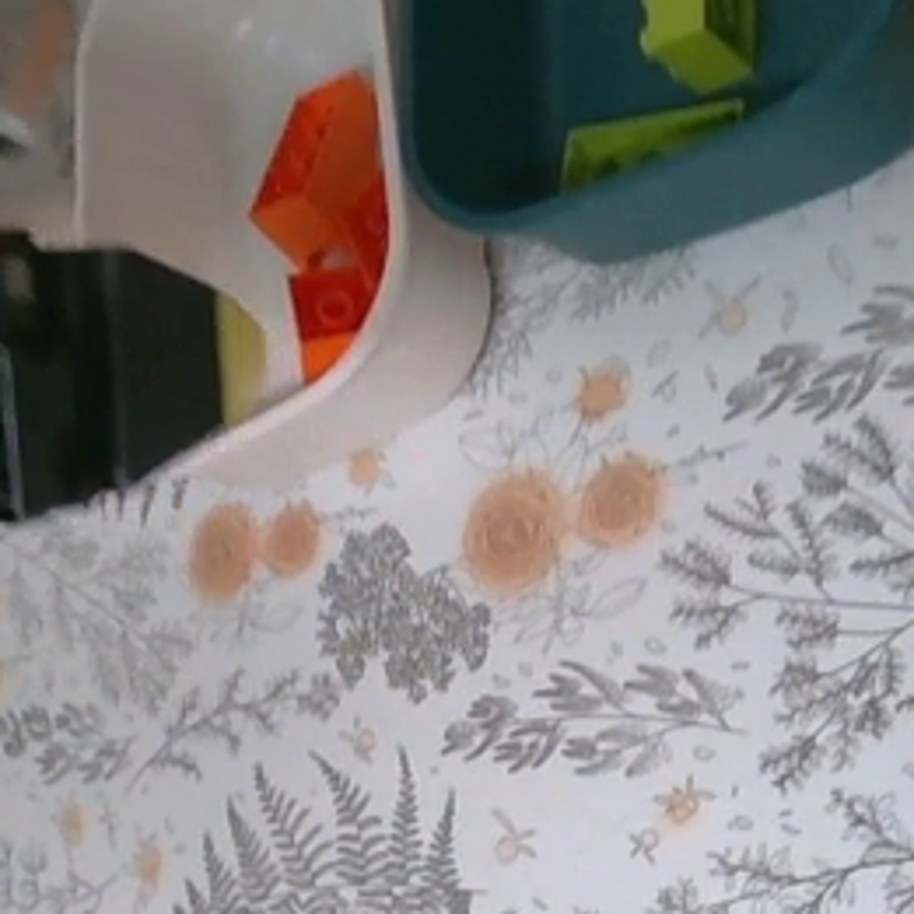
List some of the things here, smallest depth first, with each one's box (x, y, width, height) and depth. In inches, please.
- green toy brick: [560, 98, 186, 91], 17.2 in
- orange toy brick: [291, 263, 84, 122], 19.7 in
- orange toy brick: [249, 74, 133, 196], 20.1 in

